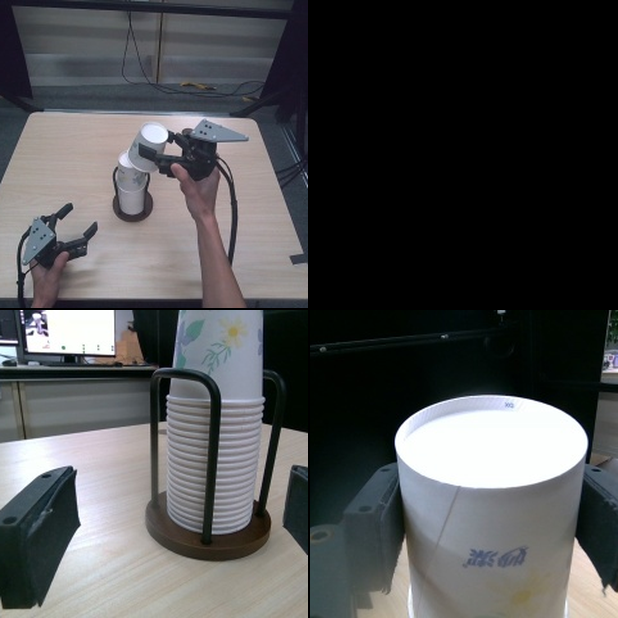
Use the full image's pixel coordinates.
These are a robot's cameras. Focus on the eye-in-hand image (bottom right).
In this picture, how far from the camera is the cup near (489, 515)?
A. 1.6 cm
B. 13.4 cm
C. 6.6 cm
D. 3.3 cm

C

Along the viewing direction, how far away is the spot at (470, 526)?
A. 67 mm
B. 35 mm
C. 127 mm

A

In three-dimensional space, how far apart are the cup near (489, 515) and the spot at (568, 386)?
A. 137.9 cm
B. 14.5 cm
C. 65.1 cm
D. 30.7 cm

A

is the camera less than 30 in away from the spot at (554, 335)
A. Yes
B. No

B

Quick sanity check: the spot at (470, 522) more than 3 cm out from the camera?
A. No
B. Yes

B

